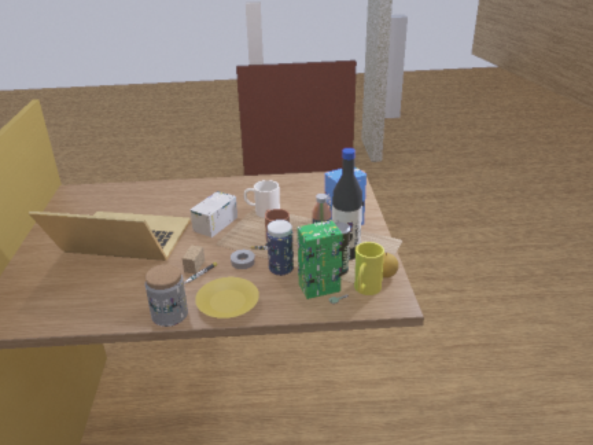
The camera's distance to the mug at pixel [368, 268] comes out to 1.28 meters.
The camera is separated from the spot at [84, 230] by 1.37 meters.
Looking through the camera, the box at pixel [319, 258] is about 1.26 meters away.
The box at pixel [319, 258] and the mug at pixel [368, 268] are 0.12 meters apart.
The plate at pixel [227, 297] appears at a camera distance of 1.32 meters.
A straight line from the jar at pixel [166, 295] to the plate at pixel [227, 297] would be 0.18 meters long.
